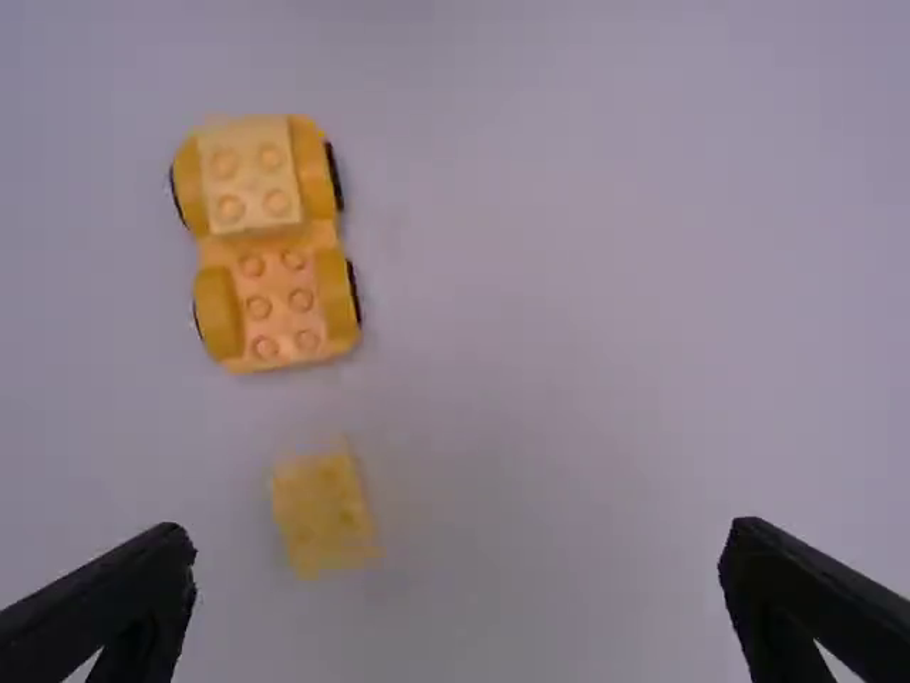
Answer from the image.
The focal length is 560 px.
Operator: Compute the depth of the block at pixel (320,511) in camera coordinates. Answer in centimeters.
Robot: Roughly 20.8 centimeters.
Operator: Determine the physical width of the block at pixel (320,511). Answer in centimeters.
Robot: Best guess: 3.3 centimeters.
